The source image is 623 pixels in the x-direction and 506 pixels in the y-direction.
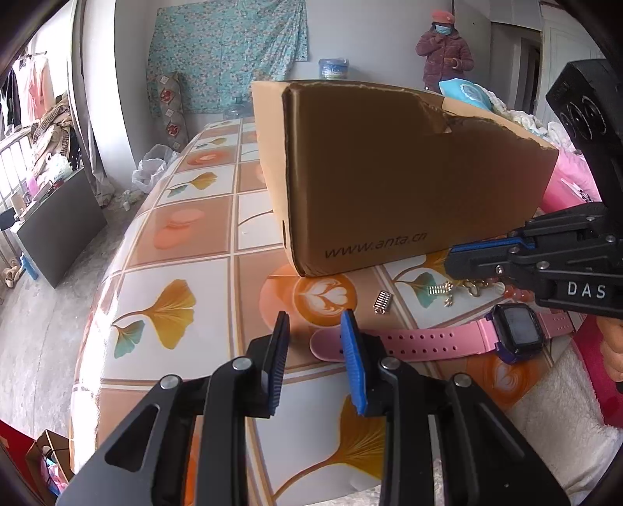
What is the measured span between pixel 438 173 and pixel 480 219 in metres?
0.09

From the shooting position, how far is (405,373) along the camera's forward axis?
0.234ft

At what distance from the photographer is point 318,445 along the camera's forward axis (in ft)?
0.28

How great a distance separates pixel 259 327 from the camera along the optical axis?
0.13 m

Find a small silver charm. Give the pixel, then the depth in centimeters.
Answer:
(382,302), 14.6 centimeters

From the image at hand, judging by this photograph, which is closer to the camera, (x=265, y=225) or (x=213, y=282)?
(x=213, y=282)

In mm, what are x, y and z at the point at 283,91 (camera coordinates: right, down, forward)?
(-11, -66, 76)

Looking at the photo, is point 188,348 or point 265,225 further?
point 265,225

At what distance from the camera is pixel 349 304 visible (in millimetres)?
145

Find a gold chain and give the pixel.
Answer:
[473,290]

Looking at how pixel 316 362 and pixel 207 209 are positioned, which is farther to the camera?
pixel 207 209

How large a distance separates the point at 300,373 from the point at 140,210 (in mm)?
267

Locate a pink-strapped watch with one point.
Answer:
(518, 331)

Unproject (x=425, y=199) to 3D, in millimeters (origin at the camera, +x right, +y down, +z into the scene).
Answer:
(71, -39, 134)

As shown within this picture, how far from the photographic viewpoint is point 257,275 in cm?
16.0

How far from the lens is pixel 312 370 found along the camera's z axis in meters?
0.11

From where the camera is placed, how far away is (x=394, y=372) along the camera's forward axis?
7.3 cm

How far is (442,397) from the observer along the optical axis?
62 millimetres

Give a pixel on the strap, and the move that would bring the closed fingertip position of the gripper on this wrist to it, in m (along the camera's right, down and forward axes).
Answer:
(325, 346), offset (0.008, 0.010, -0.010)

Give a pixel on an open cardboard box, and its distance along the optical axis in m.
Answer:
(389, 175), 0.116 m

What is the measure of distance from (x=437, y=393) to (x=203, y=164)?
37.6 cm

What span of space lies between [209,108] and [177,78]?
0.42 meters

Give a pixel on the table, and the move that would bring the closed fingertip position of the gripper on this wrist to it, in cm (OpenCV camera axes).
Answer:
(175,241), offset (-11.8, -5.2, 5.4)
